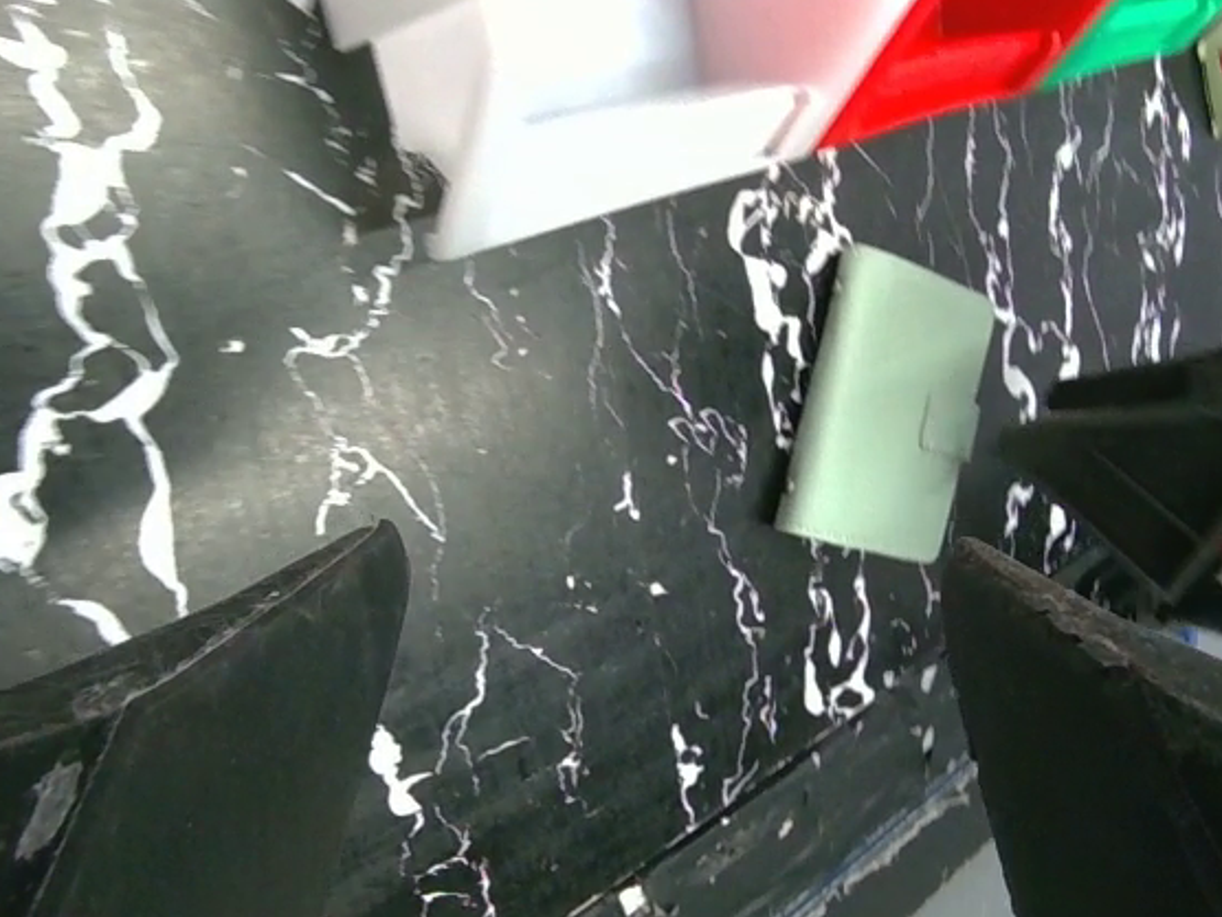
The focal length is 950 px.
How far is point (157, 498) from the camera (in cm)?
21.3
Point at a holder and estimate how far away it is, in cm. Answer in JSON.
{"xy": [897, 394], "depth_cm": 34.9}
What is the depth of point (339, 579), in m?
0.119
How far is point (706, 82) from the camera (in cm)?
28.7
